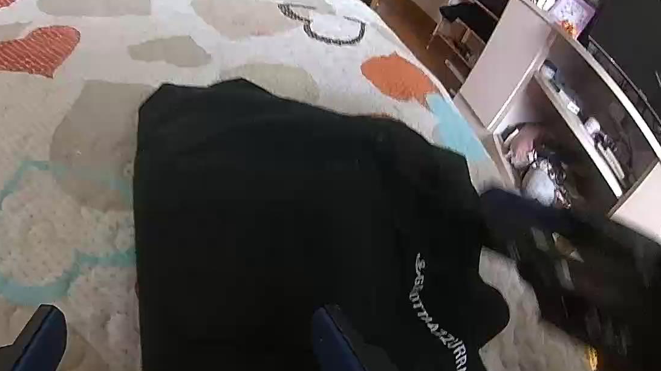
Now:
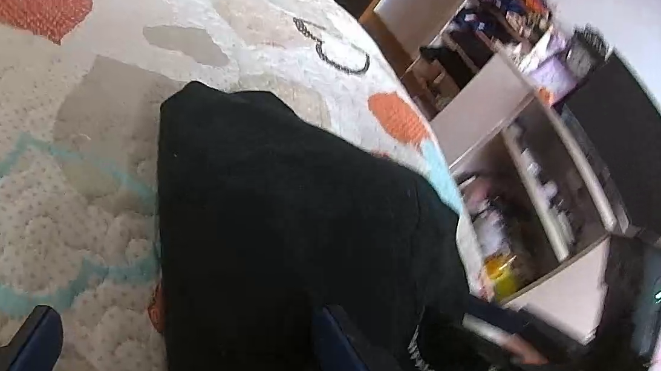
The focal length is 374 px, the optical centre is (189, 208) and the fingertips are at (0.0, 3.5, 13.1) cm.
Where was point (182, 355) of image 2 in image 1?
[154, 337]
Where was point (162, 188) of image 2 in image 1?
[136, 184]
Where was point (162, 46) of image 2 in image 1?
[146, 59]
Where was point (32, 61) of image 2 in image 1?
[29, 97]
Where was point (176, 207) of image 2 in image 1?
[148, 199]
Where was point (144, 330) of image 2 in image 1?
[131, 304]
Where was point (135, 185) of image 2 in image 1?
[122, 184]
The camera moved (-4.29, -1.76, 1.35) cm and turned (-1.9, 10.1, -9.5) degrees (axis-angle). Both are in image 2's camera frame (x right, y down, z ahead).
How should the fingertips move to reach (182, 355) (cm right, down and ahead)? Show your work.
Match in image 1: (154, 337)
Lens distortion: small
Without the rotation = (154, 337) rotated by (1.9, -10.1, 9.5) degrees = (66, 315)
Parallax in x = 66 - 182 = -116 px
Pixels from centre = 66 - 189 = -123 px
Depth = (focal length · move right - pixels from centre · move ahead) / parallax = (374 · (-4.29) - (-123) · 1.35) / (-116) = (-1604.46 - (-166.05)) / (-116) = -1438.41 / (-116) = 12.4 cm
Right of the camera ≈ -0.2 cm
Down from the camera ≈ 5.1 cm
Offset = (right, down, depth) - fingertips = (-0.2, 5.1, 12.4) - (0.0, 3.5, 13.1) = (-0.2, 1.6, -0.7) cm
If I closed now, would that point be between the fingertips? maybe
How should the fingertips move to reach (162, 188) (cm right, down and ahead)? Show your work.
Match in image 1: (136, 184)
Lens distortion: small
Without the rotation = (136, 184) rotated by (1.9, -10.1, 9.5) degrees = (72, 156)
Parallax in x = 72 - 162 = -90 px
Pixels from centre = 72 - 189 = -117 px
Depth = (focal length · move right - pixels from centre · move ahead) / parallax = (374 · (-4.29) - (-117) · 1.35) / (-90) = (-1604.46 - (-157.95)) / (-90) = -1446.51 / (-90) = 16.1 cm
Right of the camera = (x - centre x) · depth / focal length = (162 - 189) · 16.1 / 374 = -1.2 cm
Down from the camera = (y - centre y) · depth / focal length = (188 - 208) · 16.1 / 374 = -0.9 cm
Offset = (right, down, depth) - fingertips = (-1.2, -0.9, 16.1) - (0.0, 3.5, 13.1) = (-1.2, -4.4, 3.0) cm
If I closed now, would that point be between the fingertips? no
